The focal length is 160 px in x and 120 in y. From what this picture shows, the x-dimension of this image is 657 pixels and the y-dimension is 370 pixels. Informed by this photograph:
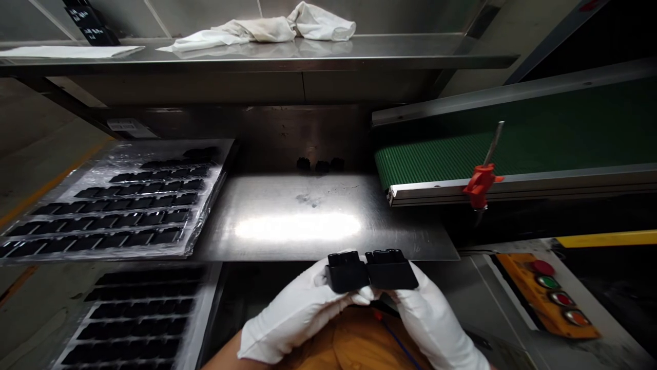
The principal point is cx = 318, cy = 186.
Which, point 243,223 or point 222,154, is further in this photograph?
point 222,154

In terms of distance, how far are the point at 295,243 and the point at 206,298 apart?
0.532 metres

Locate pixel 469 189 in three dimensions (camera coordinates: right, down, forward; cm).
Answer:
(24.2, 0.7, 26.2)

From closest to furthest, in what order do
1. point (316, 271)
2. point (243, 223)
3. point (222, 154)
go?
point (316, 271)
point (243, 223)
point (222, 154)

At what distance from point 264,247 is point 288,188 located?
25.5 centimetres

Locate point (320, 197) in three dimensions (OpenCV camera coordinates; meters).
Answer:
(0.005, 0.050, 0.553)

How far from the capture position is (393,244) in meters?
0.451

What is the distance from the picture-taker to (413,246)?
0.452 m

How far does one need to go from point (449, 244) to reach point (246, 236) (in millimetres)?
586

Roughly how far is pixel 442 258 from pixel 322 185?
43.9 centimetres

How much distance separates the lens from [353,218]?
0.501m

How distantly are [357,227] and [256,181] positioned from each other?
414 millimetres

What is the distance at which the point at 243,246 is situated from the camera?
0.458m

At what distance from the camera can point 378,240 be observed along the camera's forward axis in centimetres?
45.9

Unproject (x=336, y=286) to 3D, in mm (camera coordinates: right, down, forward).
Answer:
(21, 154, 188)

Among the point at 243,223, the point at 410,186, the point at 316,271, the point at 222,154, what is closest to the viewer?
the point at 316,271

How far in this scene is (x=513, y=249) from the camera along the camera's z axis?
0.494 meters

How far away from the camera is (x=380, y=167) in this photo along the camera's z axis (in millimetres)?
461

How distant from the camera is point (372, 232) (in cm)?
47.3

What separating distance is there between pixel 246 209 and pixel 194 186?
0.574 feet

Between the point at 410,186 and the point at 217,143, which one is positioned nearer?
the point at 410,186

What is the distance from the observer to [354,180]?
1.959ft
